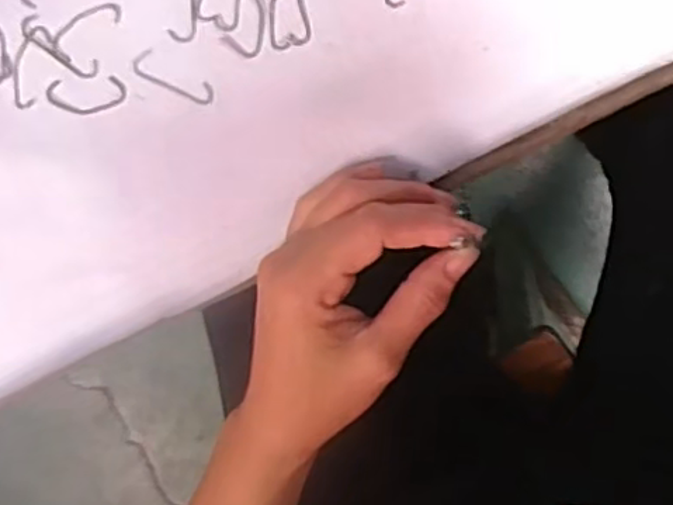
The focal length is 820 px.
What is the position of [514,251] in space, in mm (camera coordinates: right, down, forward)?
(219, -2, 993)

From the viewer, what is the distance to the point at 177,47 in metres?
0.371

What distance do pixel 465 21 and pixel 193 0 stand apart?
0.123m

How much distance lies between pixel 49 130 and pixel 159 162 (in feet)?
0.180

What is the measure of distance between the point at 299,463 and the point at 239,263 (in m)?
0.092

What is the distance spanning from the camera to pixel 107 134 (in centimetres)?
37.9

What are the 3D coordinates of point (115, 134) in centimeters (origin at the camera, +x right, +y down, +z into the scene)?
(-10.0, -5.4, 37.8)

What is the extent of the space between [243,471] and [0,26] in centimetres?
23.0

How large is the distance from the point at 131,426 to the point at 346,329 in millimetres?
1045

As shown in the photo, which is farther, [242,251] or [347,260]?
[242,251]

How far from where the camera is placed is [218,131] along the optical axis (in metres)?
0.373

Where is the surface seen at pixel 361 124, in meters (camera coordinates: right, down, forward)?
(0.011, -0.056, 0.355)

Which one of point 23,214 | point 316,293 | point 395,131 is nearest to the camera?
point 316,293

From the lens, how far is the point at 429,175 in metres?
0.356

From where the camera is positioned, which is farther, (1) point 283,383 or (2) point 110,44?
(2) point 110,44

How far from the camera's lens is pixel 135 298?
38.6cm

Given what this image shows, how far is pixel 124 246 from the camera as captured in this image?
385mm

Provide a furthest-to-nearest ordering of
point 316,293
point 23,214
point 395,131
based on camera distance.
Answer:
point 23,214, point 395,131, point 316,293

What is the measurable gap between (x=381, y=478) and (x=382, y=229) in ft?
0.786

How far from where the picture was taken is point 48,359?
401 mm

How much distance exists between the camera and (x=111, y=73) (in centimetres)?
37.8

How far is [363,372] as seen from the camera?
1.077ft
